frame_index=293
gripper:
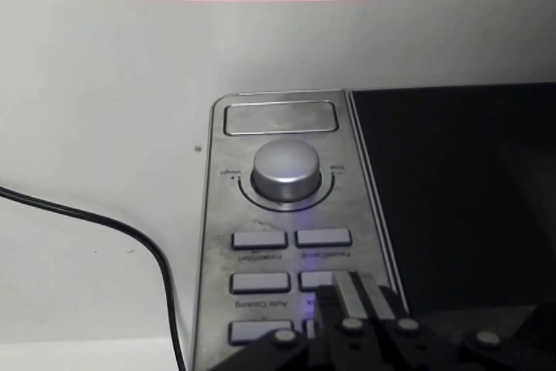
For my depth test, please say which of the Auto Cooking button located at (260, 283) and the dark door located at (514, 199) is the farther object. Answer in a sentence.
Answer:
Measured from the camera, the farther of the Auto Cooking button located at (260, 283) and the dark door located at (514, 199) is the dark door.
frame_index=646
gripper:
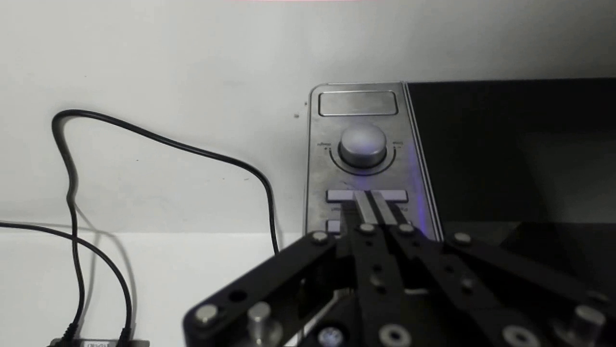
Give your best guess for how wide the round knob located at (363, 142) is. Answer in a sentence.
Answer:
To grasp the round knob located at (363, 142), the gripper must open about 3.1 cm.
